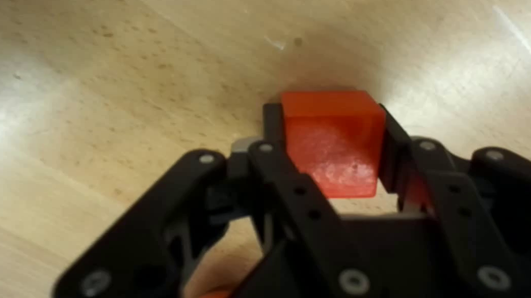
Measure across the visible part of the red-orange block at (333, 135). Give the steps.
True size ≈ 4.3 cm
Edge pixels: (333, 92), (334, 197)
Apparent size = sqrt((334 - 333)^2 + (197 - 92)^2) = 105 px
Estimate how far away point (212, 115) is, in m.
0.163
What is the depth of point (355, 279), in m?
0.067
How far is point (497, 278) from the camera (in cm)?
6.7
